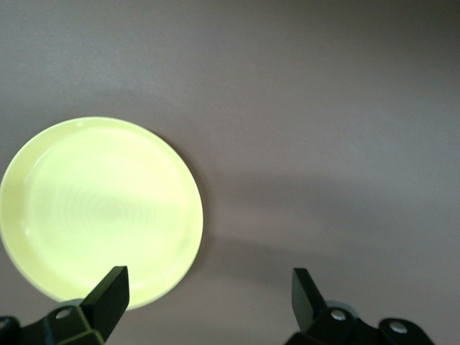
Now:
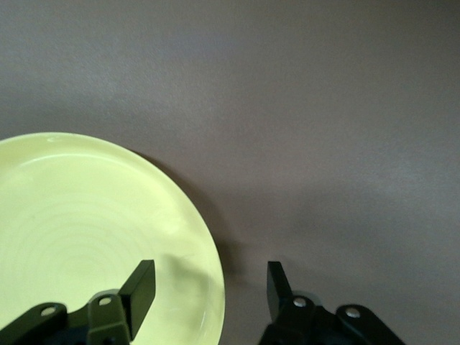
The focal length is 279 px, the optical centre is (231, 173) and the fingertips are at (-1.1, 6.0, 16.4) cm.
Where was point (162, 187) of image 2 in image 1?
[169, 158]
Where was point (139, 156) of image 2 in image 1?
[152, 134]
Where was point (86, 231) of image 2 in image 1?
[112, 181]
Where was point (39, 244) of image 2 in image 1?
[80, 192]
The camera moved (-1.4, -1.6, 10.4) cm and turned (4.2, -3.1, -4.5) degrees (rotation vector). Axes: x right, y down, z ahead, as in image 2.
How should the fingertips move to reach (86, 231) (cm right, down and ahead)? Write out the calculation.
In image 1: (112, 181)
Lens distortion: small
Without the rotation = (112, 181) rotated by (-4.2, 3.1, 4.5) degrees = (128, 193)
Shift in x = 128 - 86 = 42 px
Pixels from centre = 128 - 231 = -103 px
Depth = (focal length * move right - pixels from centre * move ahead) / shift = (279 * (-1.4) - (-103) * 10.4) / 42 = (-390.6 - (-1071.2)) / 42 = 680.6 / 42 = 16.2 cm
Right of the camera = (x - centre x) * depth / focal length = (86 - 231) * 16.2 / 279 = -8.4 cm
Down from the camera = (y - centre y) * depth / focal length = (231 - 173) * 16.2 / 279 = 3.4 cm
From the fingertips = (right, down, depth) - fingertips = (-8.4, 3.4, 16.2) - (-1.1, 6.0, 16.4) = (-7.3, -2.6, -0.2) cm
Between the fingers? no
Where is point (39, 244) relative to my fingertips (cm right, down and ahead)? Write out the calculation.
In image 1: (80, 192)
Lens distortion: small
Without the rotation = (80, 192) rotated by (-4.2, 3.1, 4.5) degrees = (96, 201)
Shift in x = 96 - 39 = 57 px
Pixels from centre = 96 - 231 = -135 px
Depth = (focal length * move right - pixels from centre * move ahead) / shift = (279 * (-1.4) - (-135) * 10.4) / 57 = (-390.6 - (-1404)) / 57 = 1013.4 / 57 = 17.8 cm
Right of the camera ≈ -12.5 cm
Down from the camera ≈ 4.6 cm
From the fingertips = (right, down, depth) - fingertips = (-12.5, 4.6, 17.8) - (-1.1, 6.0, 16.4) = (-11.4, -1.4, 1.4) cm
Between the fingers? no
